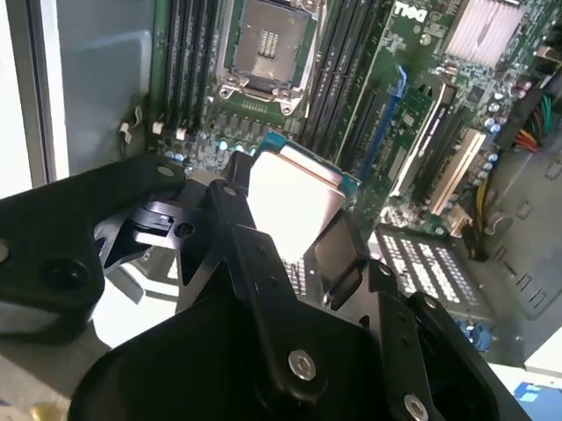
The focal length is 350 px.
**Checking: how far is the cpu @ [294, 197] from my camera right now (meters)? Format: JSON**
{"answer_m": 0.141}

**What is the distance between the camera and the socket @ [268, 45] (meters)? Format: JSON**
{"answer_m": 0.277}

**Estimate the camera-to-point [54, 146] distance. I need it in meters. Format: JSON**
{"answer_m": 0.169}

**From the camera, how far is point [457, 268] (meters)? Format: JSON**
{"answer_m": 0.341}

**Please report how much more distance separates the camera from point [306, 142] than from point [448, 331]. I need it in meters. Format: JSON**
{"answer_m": 0.215}

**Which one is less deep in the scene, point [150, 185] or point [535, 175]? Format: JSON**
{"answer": "point [150, 185]"}

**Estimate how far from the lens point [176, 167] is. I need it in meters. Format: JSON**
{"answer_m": 0.108}

